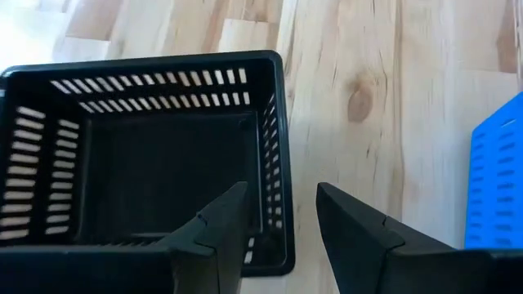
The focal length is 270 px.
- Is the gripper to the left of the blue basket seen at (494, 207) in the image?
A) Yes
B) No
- A
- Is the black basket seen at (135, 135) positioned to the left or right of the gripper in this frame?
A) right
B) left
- B
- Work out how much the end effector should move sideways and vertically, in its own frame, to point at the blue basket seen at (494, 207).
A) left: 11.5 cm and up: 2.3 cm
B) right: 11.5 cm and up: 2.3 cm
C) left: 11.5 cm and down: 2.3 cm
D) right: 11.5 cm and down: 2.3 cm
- D
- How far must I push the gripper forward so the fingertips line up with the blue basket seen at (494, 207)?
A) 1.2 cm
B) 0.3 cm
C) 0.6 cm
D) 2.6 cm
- D
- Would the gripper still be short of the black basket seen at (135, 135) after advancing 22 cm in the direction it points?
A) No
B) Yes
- A
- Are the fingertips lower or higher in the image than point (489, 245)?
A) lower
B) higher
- B
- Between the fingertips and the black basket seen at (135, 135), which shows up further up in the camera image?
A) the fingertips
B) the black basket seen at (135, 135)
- B
